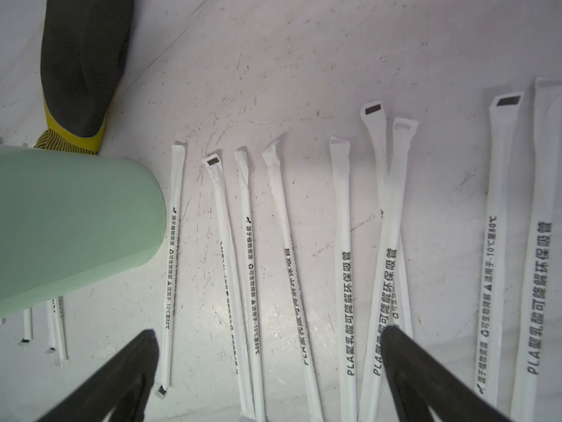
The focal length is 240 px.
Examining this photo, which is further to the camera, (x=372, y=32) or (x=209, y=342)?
(x=209, y=342)

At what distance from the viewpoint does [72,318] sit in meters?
0.26

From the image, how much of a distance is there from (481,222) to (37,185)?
0.28m

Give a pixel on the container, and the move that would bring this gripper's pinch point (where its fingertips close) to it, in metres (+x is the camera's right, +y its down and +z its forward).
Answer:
(43,226), offset (-0.131, -0.041, 0.031)

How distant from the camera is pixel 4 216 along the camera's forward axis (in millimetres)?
112

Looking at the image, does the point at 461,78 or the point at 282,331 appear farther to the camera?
the point at 282,331

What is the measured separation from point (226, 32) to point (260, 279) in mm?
197

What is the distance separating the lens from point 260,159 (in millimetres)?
195

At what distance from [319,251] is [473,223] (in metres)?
0.10

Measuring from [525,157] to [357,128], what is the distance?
0.10m

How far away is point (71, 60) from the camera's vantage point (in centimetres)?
21.5

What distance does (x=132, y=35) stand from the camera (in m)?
0.21

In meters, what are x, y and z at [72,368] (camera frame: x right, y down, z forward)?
(-0.251, 0.176, 0.271)

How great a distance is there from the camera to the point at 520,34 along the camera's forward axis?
0.15 m

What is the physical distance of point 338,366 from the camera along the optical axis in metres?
0.20

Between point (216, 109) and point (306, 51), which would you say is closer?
point (306, 51)

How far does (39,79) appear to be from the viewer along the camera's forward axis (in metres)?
0.25

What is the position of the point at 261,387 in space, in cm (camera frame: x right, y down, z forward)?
(-1.8, 14.5, 21.0)
